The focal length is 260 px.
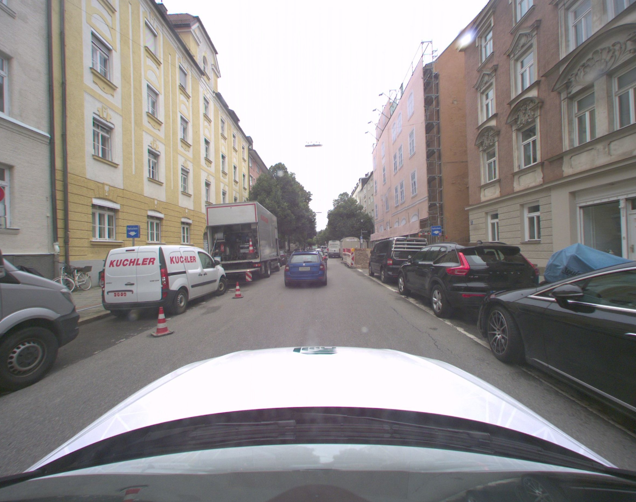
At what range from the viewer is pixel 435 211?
21716 mm

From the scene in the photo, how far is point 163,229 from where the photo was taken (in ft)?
53.7

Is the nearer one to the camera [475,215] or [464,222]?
[475,215]

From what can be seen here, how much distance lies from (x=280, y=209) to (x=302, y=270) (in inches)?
789

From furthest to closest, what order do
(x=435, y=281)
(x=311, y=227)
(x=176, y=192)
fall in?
(x=311, y=227) → (x=176, y=192) → (x=435, y=281)

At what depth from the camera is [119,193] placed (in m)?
12.8

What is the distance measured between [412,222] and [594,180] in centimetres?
1218

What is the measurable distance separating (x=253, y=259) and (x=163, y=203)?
8402 mm

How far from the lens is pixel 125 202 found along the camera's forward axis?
13121 millimetres

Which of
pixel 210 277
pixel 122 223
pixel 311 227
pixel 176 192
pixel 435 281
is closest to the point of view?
pixel 435 281

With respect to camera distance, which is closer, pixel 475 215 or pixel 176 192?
pixel 475 215

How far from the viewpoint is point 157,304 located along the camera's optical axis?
17.5ft

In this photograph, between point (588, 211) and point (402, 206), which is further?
point (402, 206)

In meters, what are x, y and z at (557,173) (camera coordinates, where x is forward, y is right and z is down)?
(10.53, 9.36, -3.00)

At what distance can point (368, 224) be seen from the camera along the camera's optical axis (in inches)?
1794

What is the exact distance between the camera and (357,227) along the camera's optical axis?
45146mm

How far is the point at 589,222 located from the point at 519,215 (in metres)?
2.75

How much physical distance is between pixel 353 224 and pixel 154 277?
40.5m

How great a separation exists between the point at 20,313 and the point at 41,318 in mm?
452

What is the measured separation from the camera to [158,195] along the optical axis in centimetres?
1589

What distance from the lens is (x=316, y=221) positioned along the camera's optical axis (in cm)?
4505

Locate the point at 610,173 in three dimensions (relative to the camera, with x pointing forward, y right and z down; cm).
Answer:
(867, 936, -245)

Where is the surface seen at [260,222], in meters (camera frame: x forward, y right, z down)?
(12.70, -2.84, -1.34)
